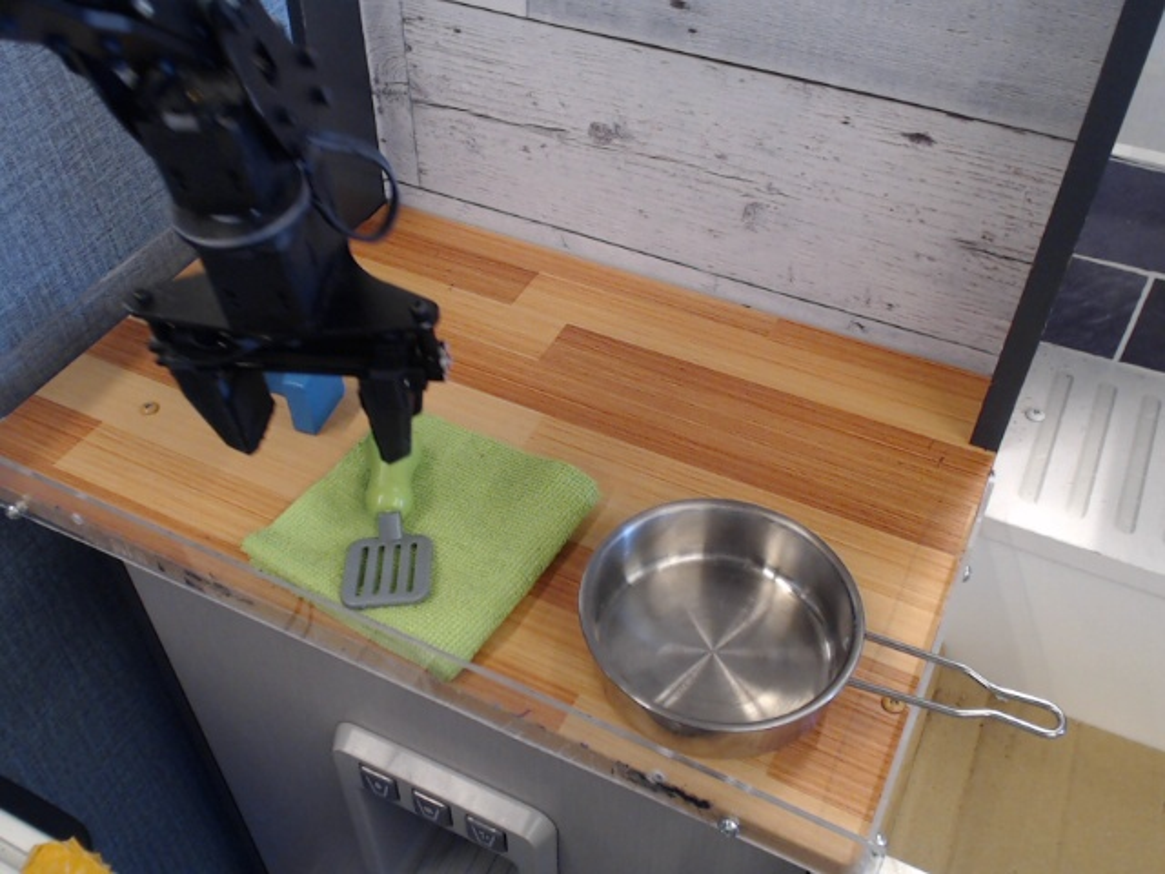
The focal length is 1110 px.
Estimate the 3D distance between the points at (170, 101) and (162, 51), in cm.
4.7
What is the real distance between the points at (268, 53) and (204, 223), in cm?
5.3
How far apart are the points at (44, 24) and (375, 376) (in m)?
0.153
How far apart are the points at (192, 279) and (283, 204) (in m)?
0.068
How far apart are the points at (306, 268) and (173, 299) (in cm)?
5.3
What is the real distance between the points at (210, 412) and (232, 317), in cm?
5.0
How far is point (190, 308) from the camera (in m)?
0.357
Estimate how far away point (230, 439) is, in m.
0.394
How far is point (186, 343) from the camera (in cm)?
36.7
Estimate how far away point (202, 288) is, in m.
0.362
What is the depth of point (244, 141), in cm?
29.2
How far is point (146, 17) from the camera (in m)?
0.233
